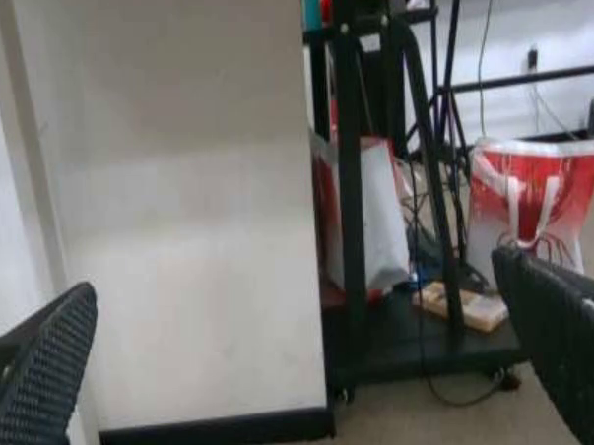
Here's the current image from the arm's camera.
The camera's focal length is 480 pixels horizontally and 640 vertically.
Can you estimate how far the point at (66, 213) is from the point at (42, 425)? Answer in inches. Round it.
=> 31
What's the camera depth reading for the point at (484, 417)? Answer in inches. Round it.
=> 37
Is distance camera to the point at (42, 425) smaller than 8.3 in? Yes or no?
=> Yes.
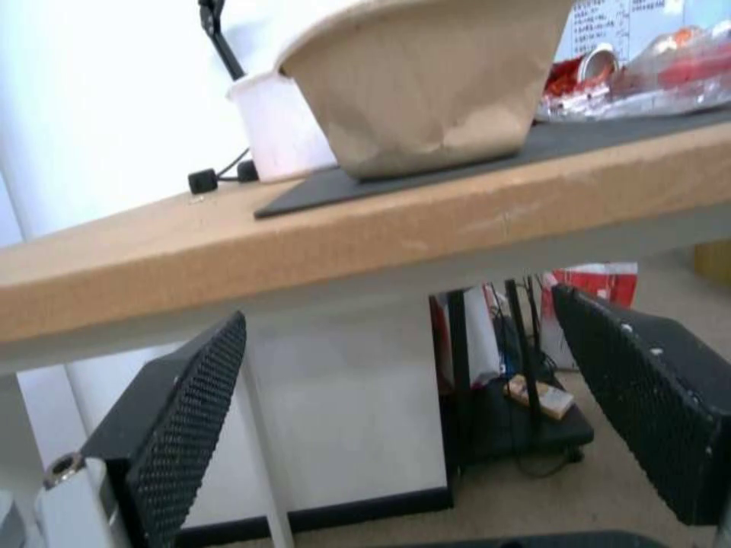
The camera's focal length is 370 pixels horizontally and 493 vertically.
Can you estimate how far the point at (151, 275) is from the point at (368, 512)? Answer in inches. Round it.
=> 37
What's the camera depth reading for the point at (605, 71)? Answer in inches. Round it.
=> 17
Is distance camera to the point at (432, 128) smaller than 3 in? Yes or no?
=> No.
